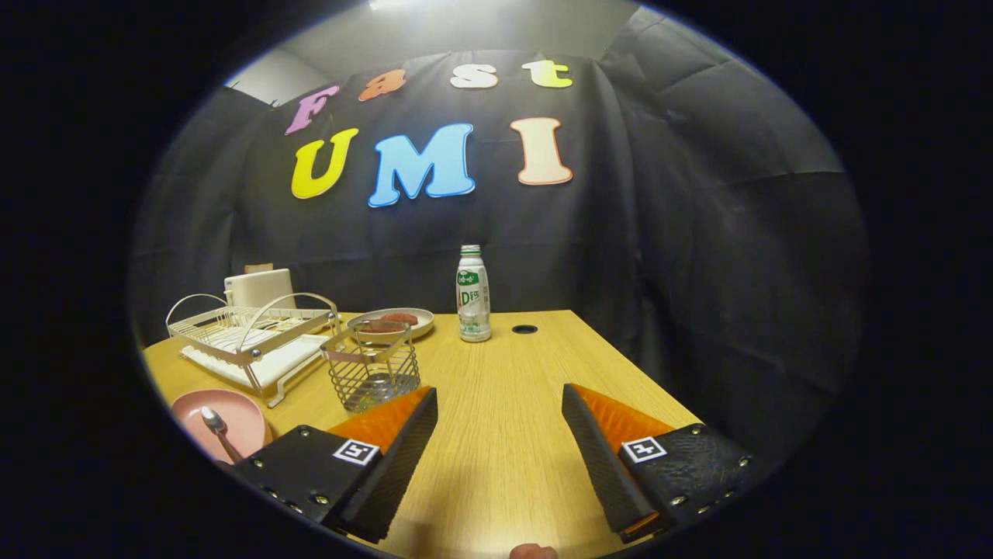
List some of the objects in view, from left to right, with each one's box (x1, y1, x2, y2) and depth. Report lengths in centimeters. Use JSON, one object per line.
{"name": "white plate", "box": [345, 307, 434, 342], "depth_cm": 58.3}
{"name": "colorful letter", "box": [368, 123, 475, 207], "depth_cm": 66.3}
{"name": "white bottle", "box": [456, 245, 492, 342], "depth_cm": 45.5}
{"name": "colorful letter", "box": [510, 117, 573, 185], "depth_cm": 66.7}

